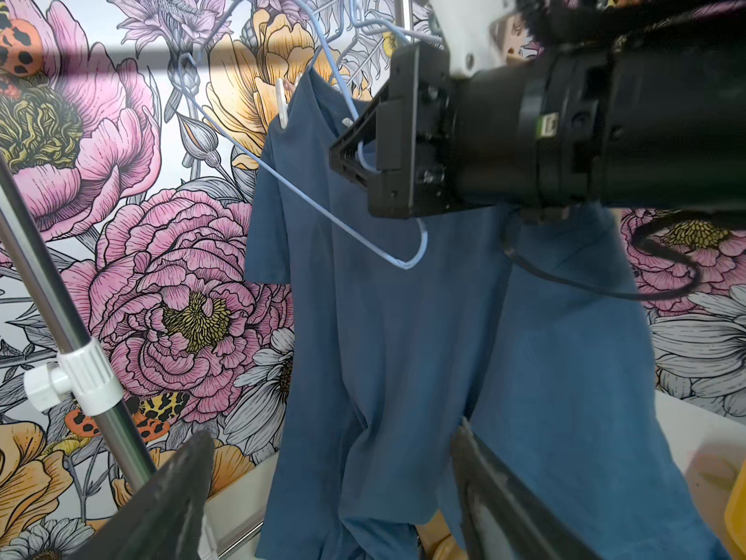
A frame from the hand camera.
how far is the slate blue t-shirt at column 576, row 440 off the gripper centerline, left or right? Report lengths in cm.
right 14.4 cm

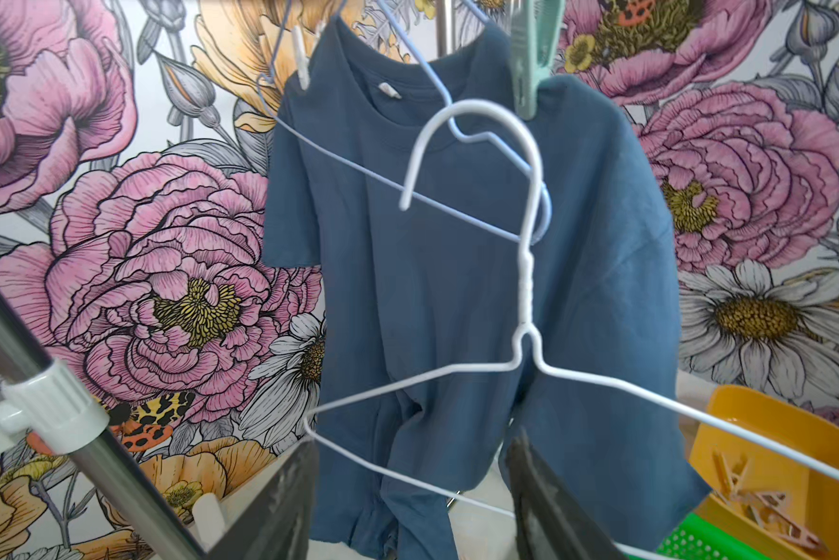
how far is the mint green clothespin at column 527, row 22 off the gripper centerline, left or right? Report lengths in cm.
right 5.6 cm

